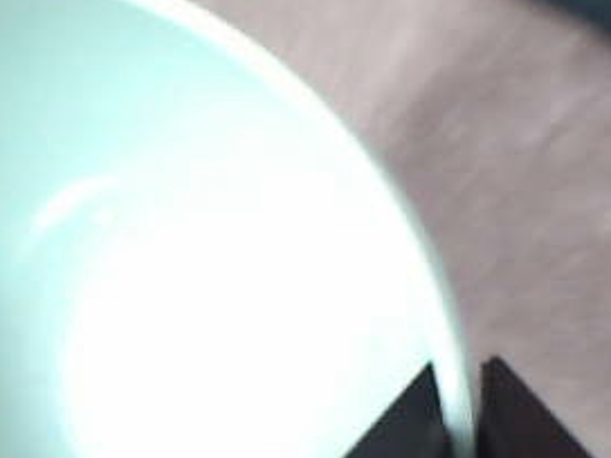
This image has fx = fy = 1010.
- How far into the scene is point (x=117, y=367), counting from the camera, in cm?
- 17.6 centimetres.
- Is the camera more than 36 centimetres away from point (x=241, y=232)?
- No.
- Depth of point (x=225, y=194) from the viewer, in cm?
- 16.3 centimetres.
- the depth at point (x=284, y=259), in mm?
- 163 millimetres.
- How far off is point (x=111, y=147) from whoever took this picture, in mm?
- 164 millimetres.
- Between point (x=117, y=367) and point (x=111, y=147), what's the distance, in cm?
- 3.7 centimetres.
